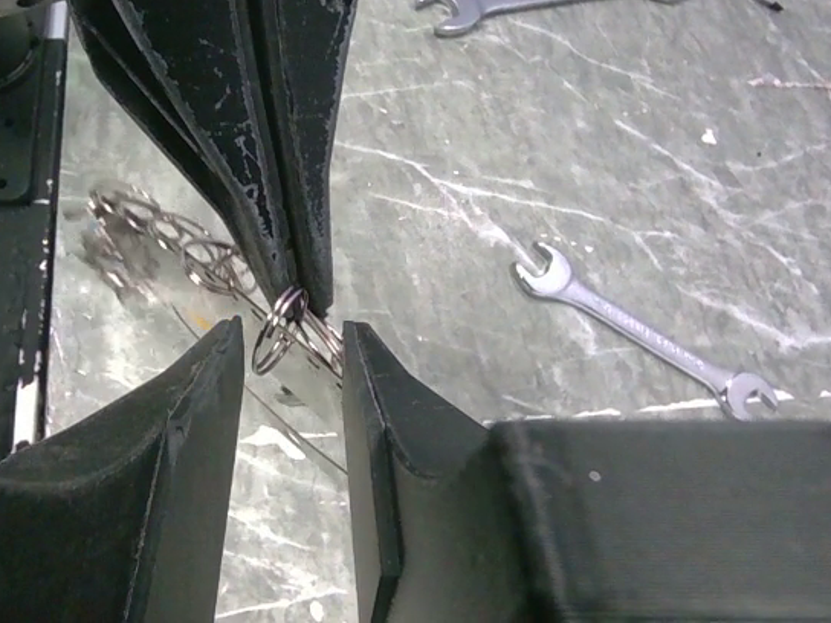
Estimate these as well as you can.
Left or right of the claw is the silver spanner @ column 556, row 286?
For the silver spanner @ column 556, row 286, it's right.
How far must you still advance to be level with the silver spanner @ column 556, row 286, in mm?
The silver spanner @ column 556, row 286: 161 millimetres.
